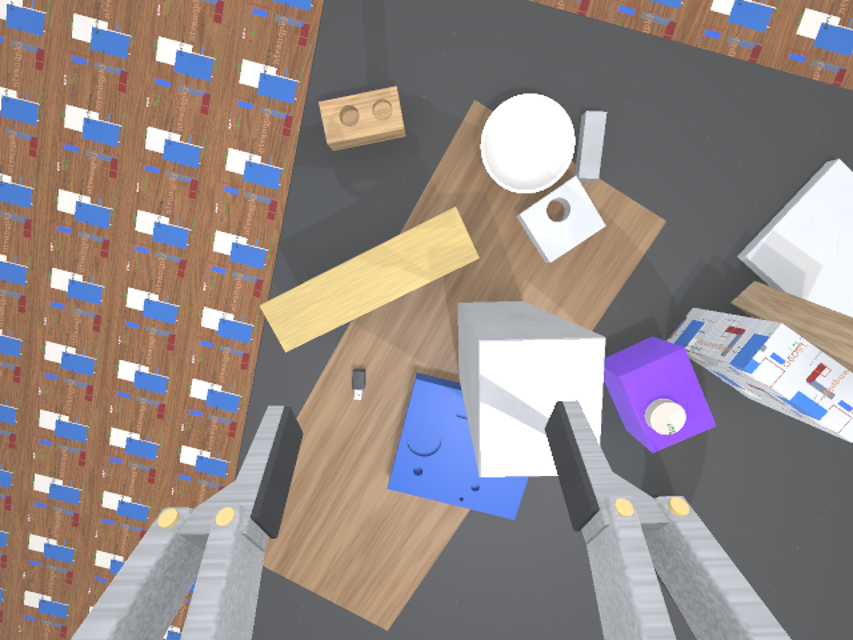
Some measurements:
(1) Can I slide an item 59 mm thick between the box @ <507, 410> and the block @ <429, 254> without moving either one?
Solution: No.
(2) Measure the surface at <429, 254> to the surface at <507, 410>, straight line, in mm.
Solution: 137
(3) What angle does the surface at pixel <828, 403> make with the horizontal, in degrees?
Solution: 0
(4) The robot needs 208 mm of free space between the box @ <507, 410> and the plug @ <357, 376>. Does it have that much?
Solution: No.
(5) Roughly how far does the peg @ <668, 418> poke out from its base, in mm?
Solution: 10
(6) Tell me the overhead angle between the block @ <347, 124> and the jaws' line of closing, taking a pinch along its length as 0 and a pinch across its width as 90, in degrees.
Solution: 9
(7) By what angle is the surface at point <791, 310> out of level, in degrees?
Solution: 90
